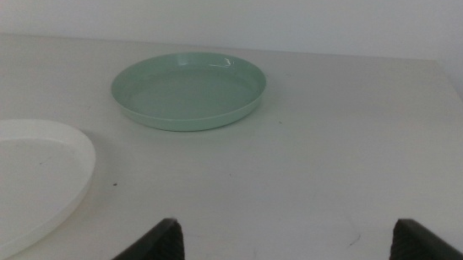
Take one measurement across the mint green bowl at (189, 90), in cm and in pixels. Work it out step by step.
Actual span ≈ 17.8 cm
Edges: (111, 91), (264, 91)
Span in the image = 264 − 111 = 153 px
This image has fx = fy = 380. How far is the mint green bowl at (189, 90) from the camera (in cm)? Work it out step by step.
Depth = focal length × actual span / span in the image = 380 × 17.8 / 153 = 44.2 cm
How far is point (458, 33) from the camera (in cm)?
57.8
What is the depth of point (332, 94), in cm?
49.9
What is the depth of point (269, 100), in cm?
47.7
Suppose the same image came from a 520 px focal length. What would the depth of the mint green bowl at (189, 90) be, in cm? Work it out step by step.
Depth = focal length × actual span / span in the image = 520 × 17.8 / 153 = 60.5 cm
